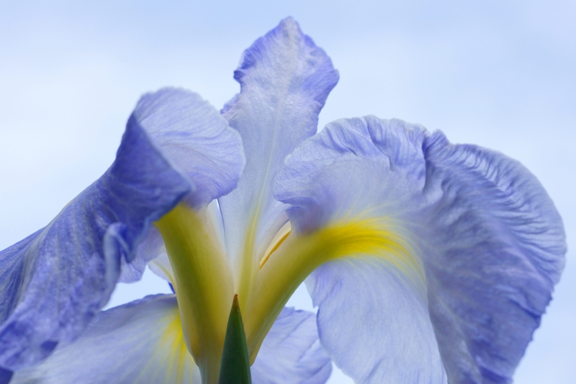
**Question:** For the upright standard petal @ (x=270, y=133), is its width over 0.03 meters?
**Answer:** No

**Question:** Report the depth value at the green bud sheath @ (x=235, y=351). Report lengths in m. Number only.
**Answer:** 0.148

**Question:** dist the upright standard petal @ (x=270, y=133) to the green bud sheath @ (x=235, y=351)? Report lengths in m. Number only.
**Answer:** 0.047

